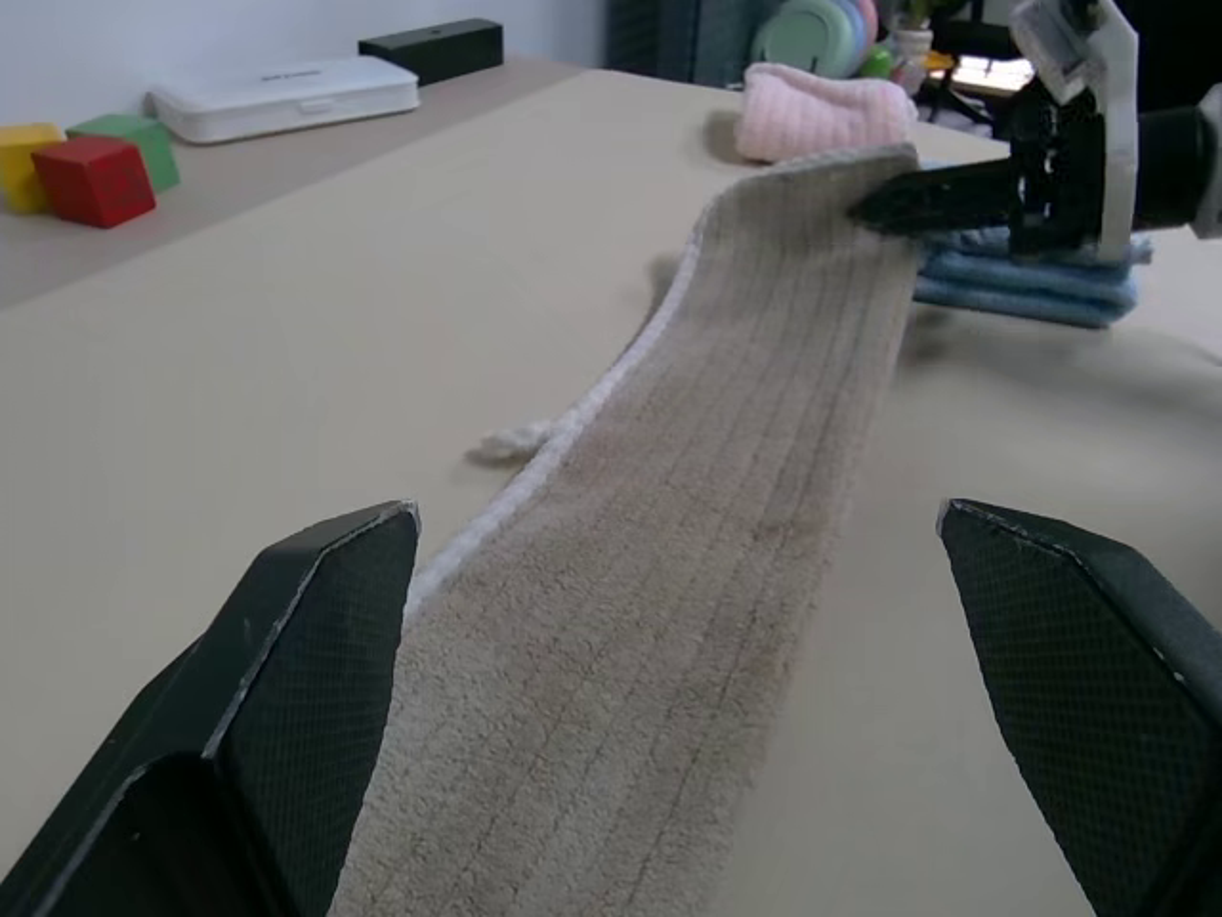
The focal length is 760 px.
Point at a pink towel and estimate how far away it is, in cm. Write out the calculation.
Location: (799, 113)
Edges: (744, 109), (910, 133)
Apparent size = sqrt((910 - 744)**2 + (133 - 109)**2) = 168 px
True size ~ 12.6 cm
Distance from the camera = focal length * true size / apparent size = 760 * 12.6 / 168 = 57.0 cm
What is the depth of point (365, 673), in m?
0.081
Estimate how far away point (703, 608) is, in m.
0.214
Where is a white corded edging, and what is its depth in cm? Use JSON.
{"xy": [583, 411], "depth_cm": 29.3}
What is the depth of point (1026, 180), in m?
0.314
